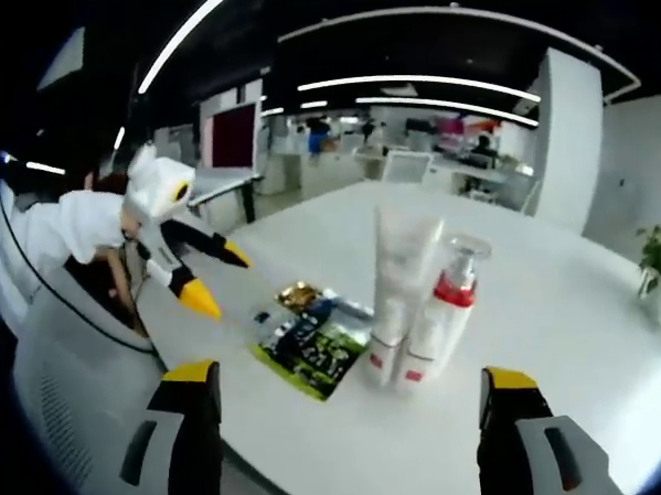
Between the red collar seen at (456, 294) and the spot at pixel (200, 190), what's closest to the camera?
the red collar seen at (456, 294)
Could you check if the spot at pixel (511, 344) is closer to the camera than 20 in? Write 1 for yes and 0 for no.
1
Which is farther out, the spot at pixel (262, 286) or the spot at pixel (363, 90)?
the spot at pixel (363, 90)
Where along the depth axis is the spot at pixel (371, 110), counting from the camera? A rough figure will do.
151 in
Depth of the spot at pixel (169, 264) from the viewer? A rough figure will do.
8 in
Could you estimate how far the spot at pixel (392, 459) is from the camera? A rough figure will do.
6 in
